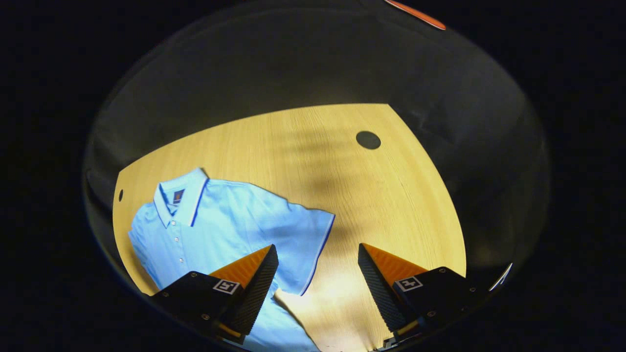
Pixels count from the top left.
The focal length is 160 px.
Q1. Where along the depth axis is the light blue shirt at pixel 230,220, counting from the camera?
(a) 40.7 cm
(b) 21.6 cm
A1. b

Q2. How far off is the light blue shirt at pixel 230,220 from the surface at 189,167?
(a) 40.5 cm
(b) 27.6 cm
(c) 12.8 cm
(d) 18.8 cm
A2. d

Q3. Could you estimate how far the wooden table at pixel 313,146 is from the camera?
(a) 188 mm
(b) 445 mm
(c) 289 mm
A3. c

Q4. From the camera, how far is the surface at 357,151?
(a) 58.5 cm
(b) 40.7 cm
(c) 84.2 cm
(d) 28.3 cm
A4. d

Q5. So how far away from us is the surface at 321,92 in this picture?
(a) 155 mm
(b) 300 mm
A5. b

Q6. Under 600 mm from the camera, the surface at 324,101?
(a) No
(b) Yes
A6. b

